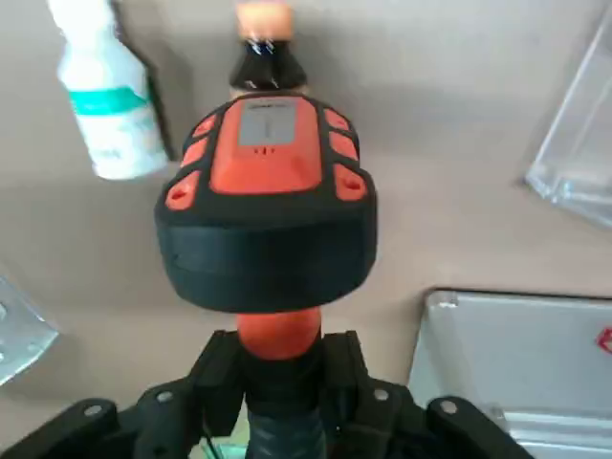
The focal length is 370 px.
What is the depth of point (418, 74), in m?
0.218
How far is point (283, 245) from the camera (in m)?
0.081
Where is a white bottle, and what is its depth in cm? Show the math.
Position in the image: (102, 76)
Endpoints: (70, 97), (145, 69)
Size in the image = sqrt((145 - 70)^2 + (97 - 69)^2) = 80 px
True size: about 4.4 cm
Distance from the camera = focal length * true size / size in the image = 370 * 4.4 / 80 = 20.4 cm
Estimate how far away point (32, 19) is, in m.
0.223
